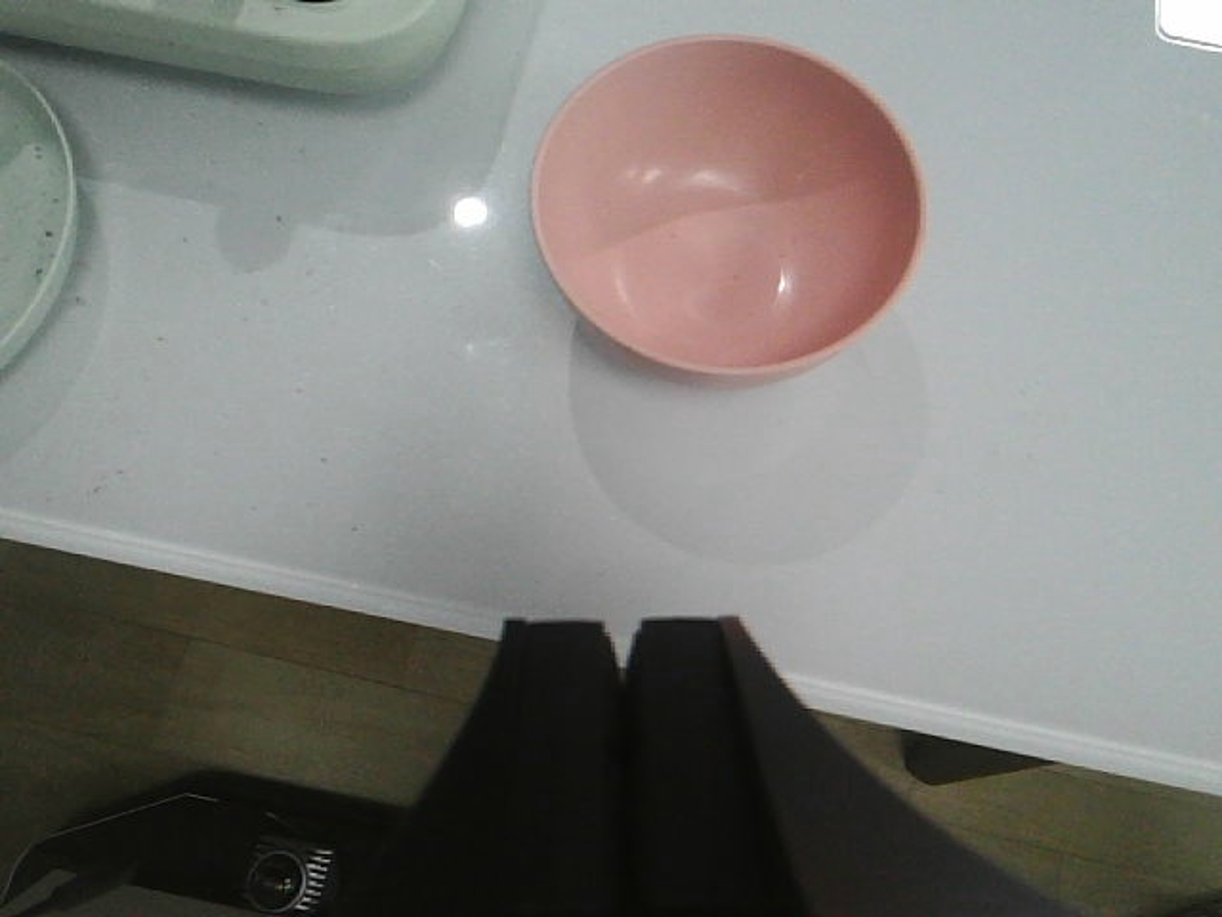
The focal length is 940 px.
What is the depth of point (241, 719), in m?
1.081
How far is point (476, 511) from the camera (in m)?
0.347
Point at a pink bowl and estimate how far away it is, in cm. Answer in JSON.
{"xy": [728, 191], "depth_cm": 38.1}
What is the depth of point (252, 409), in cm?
35.9
